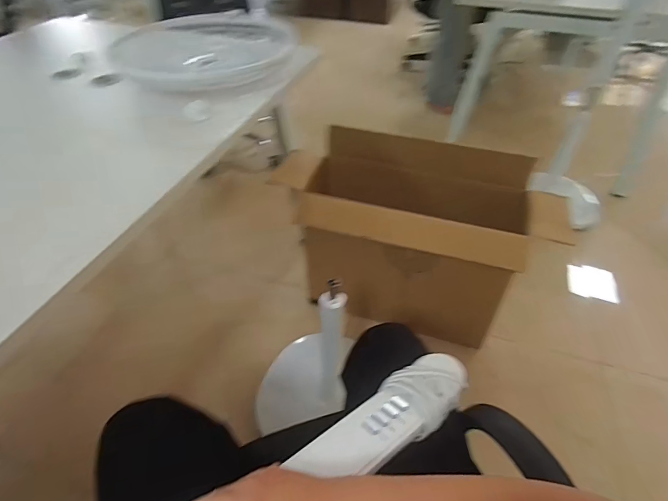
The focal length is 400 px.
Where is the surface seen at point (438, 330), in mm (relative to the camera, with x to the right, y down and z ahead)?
(347, 265, 1343)

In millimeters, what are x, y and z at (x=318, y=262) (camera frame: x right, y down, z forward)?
(-50, 39, 1326)

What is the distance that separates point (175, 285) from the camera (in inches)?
68.25

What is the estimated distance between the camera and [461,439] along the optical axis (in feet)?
2.021

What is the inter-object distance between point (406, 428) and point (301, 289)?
1199 mm

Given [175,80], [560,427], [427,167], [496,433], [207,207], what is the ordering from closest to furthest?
[496,433] < [175,80] < [427,167] < [560,427] < [207,207]

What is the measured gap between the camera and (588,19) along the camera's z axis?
1498 millimetres

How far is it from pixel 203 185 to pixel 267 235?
63.7cm

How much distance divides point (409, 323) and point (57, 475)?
1.274m

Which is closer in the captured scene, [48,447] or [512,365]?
[48,447]

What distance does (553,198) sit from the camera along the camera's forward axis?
45.00 inches

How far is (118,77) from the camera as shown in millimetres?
1005

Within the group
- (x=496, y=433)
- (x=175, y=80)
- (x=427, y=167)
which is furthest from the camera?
(x=427, y=167)

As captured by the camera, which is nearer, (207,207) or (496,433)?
(496,433)

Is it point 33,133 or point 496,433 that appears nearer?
point 496,433

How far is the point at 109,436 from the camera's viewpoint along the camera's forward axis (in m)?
0.648

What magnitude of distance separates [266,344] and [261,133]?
1.159 metres

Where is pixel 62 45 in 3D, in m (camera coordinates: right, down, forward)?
(-1.125, -0.849, 1.674)

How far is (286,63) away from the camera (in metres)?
1.071

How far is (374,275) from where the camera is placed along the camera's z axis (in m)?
1.281

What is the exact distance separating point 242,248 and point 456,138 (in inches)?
51.07

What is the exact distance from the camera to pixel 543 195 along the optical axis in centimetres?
116.3

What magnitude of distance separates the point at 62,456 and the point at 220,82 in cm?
133.7
